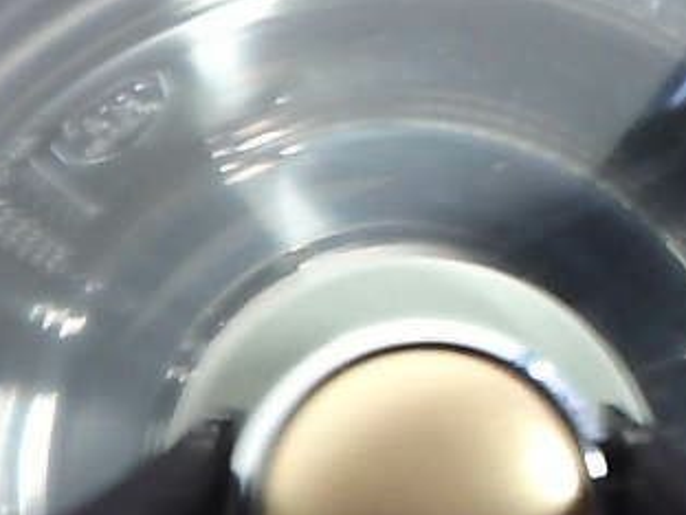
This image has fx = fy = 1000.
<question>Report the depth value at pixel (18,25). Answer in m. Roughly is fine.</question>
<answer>0.18 m</answer>
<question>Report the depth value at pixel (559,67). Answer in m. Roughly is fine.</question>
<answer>0.18 m</answer>
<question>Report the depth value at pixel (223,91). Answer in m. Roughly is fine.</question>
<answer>0.19 m</answer>
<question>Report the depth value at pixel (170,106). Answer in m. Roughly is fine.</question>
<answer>0.19 m</answer>
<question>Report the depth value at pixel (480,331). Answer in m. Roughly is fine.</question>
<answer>0.11 m</answer>
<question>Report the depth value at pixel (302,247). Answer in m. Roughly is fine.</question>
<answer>0.19 m</answer>
